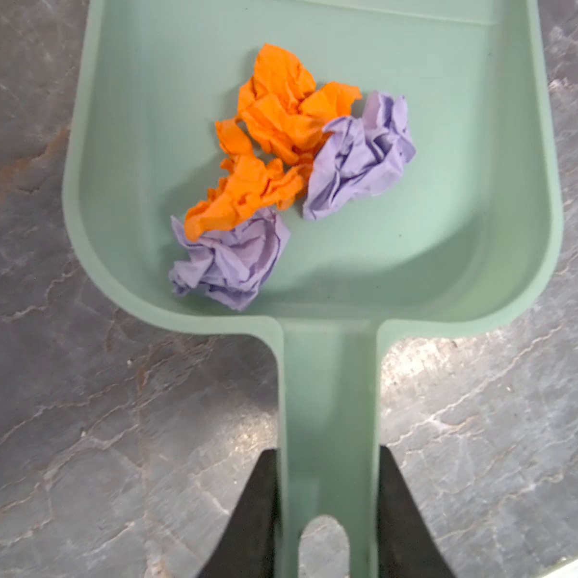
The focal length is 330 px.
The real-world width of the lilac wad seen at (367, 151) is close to 28 mm.
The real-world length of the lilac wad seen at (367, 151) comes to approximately 41 mm.
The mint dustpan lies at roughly 122 mm from the camera.
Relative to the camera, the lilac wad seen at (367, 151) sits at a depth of 103 mm.
